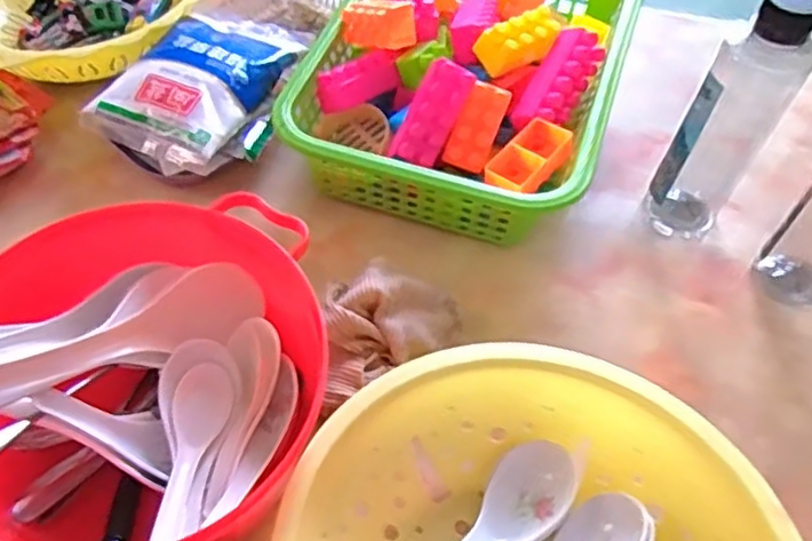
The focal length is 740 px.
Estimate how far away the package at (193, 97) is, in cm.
59.3
